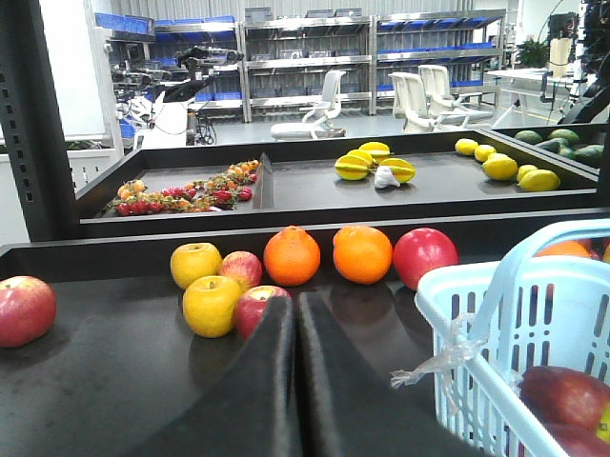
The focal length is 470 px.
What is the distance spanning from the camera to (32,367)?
0.580 m

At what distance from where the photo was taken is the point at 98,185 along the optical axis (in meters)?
1.172

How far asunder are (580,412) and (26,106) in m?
0.824

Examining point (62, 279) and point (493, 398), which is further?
point (62, 279)

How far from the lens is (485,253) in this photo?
84.6 centimetres

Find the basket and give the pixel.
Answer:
[496, 324]

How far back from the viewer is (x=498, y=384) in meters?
0.305

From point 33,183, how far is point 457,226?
2.348ft

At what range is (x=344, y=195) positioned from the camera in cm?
120.1

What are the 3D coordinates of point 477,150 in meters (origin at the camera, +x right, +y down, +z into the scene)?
(0.557, -0.173, 1.439)

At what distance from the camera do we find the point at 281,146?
1569 millimetres

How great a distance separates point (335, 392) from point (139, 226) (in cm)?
87.8

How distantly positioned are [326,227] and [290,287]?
130mm

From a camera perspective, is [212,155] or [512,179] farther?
[212,155]

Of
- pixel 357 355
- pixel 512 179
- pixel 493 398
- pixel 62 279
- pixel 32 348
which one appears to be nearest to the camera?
pixel 357 355

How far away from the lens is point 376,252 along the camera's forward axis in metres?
0.716

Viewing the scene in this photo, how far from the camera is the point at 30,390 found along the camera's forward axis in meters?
0.538

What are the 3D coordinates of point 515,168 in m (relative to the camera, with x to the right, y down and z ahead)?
(0.568, -0.100, 1.222)
